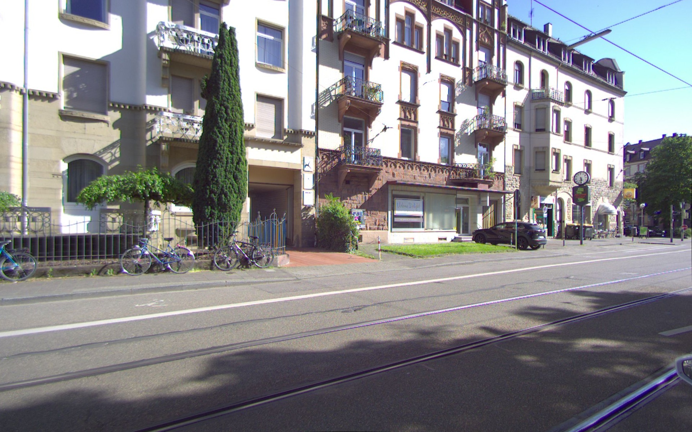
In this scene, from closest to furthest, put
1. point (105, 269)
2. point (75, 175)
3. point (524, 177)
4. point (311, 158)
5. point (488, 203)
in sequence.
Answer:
point (105, 269)
point (75, 175)
point (311, 158)
point (488, 203)
point (524, 177)

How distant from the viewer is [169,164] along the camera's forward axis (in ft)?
48.8

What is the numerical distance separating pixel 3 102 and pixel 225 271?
10142 millimetres

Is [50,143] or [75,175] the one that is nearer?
[50,143]

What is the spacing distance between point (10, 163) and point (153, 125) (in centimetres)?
472

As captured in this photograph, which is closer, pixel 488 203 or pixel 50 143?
pixel 50 143

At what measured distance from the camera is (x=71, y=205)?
1366 cm

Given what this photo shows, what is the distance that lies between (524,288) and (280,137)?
13.6 meters

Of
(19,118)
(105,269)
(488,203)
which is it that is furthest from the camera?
(488,203)

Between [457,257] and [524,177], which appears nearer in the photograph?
[457,257]

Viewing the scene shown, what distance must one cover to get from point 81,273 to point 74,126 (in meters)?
7.72

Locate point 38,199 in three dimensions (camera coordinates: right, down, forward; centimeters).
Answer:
(-1133, -67, 1296)

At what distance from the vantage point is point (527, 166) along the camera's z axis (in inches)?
1159

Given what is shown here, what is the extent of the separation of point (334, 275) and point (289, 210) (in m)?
9.68

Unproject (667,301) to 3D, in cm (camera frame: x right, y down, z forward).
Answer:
(607, 153, 676)

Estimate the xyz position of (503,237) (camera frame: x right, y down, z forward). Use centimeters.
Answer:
(923, 106, 2114)

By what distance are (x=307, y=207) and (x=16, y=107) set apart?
1174cm

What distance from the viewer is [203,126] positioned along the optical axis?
11.0 metres

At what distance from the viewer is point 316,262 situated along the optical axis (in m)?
12.1

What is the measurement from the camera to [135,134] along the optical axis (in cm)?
1451

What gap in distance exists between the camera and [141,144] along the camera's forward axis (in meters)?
14.4

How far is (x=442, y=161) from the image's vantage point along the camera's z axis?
80.1 feet

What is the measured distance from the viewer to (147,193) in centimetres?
1164
